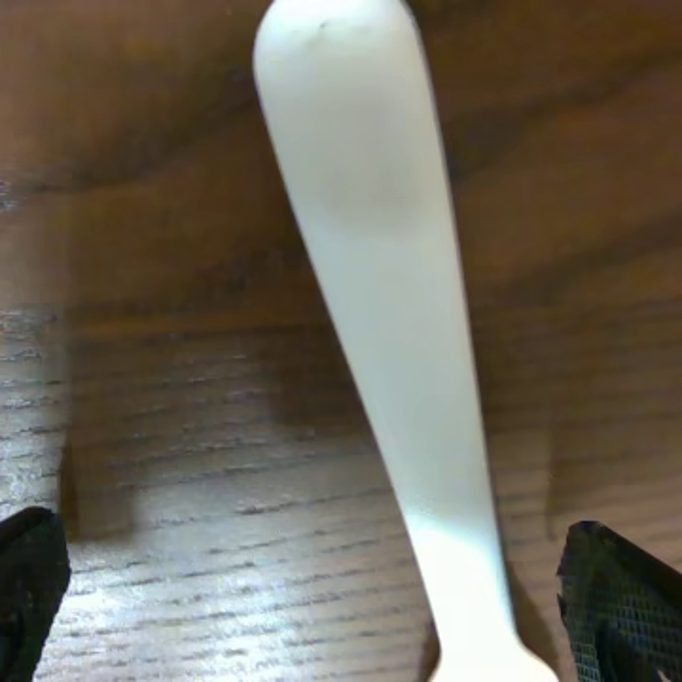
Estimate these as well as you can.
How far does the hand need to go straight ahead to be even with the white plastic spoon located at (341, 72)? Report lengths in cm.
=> 2.0 cm
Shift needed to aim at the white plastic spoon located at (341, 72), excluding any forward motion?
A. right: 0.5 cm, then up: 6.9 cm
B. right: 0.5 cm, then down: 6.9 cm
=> A
